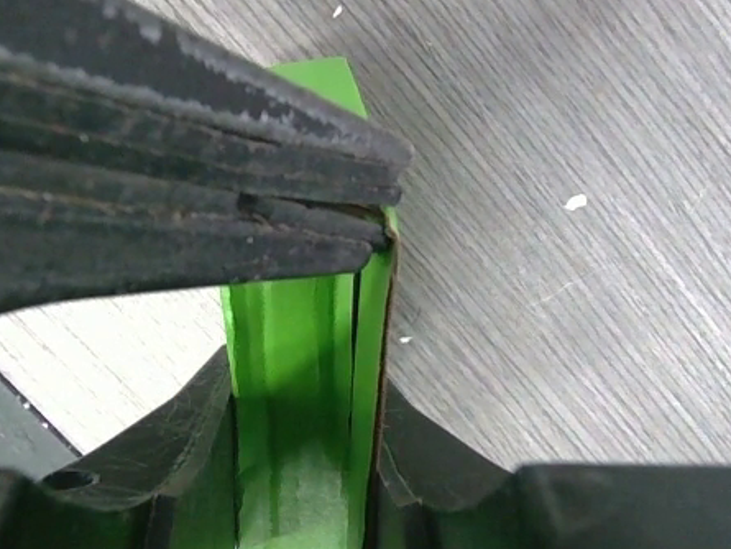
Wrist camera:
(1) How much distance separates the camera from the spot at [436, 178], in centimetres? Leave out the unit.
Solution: 17.9
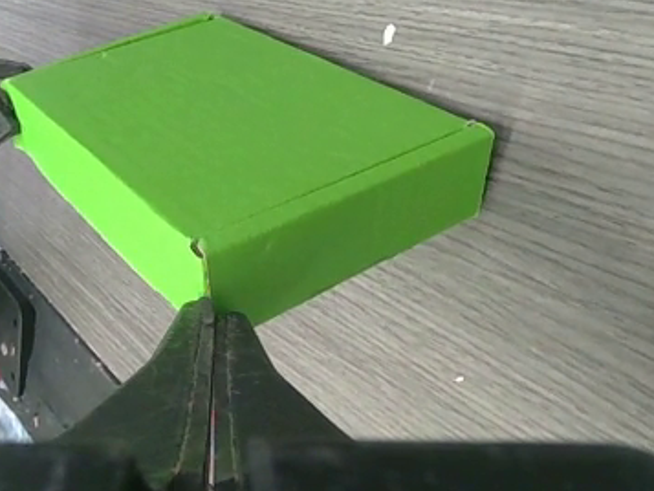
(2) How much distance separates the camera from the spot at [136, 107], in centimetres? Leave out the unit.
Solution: 19.0
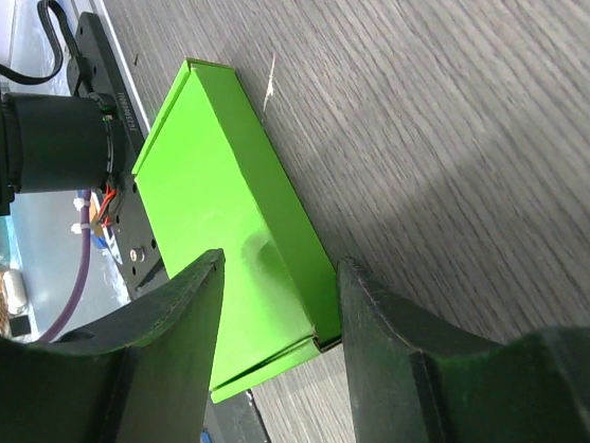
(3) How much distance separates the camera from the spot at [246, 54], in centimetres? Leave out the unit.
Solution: 18.0
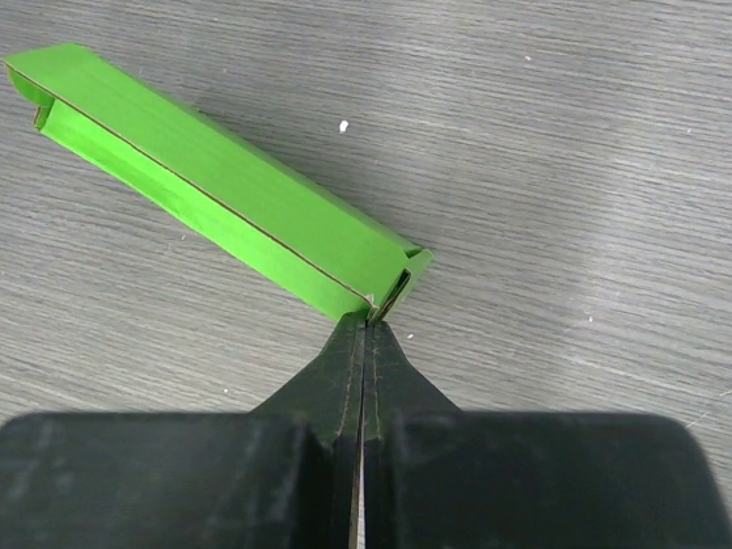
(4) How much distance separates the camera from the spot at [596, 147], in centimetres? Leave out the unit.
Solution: 20.6
